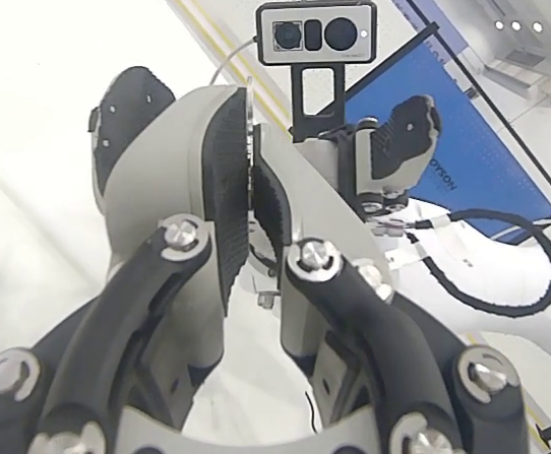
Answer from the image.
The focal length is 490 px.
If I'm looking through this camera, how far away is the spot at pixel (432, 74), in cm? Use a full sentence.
The spot at pixel (432, 74) lies at roughly 292.3 centimeters from the camera.
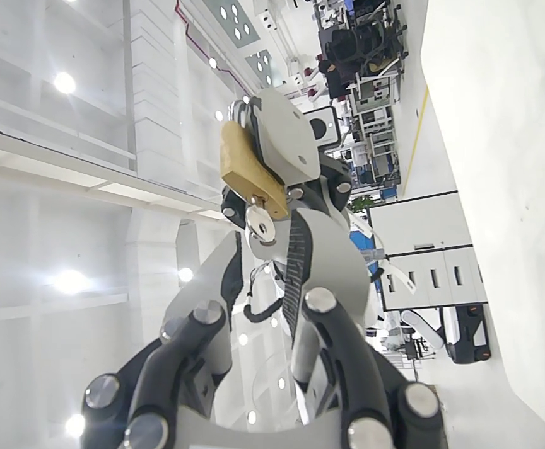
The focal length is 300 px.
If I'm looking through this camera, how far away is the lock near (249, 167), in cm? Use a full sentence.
The lock near (249, 167) lies at roughly 14.9 centimeters from the camera.
